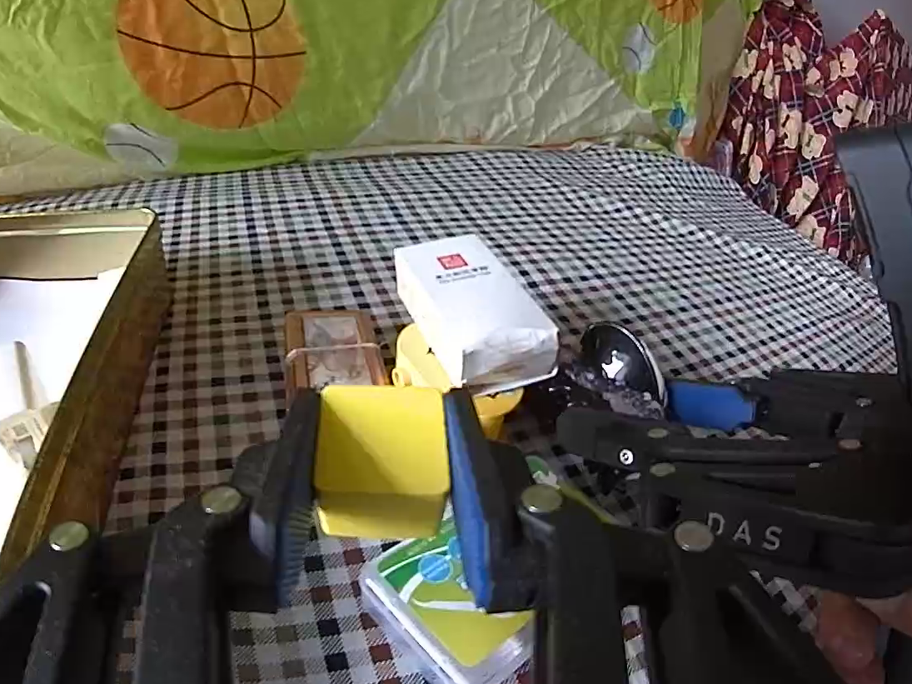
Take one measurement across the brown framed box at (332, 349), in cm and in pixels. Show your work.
True size ≈ 4.3 cm
Edges: (283, 360), (375, 340)
Size in the image = √((375 − 283)² + (360 − 340)²) = 94 px
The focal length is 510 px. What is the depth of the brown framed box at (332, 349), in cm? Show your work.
Depth = focal length × true size ÷ size in the image = 510 × 4.3 ÷ 94 = 23.3 cm
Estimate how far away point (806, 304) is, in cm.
31.1
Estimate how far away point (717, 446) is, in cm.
11.3
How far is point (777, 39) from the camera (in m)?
0.594
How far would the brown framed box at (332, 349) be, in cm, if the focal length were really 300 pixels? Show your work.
Depth = focal length × true size ÷ size in the image = 300 × 4.3 ÷ 94 = 13.7 cm
